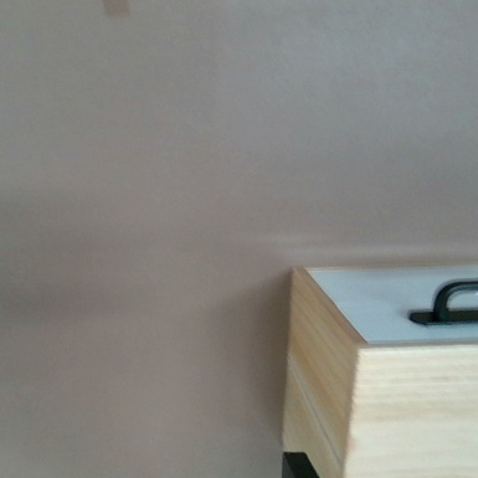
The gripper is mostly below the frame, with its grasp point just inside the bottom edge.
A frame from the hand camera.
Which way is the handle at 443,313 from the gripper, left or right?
right
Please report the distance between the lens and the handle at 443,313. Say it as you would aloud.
forty centimetres
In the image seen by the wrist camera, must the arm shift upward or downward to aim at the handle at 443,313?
up
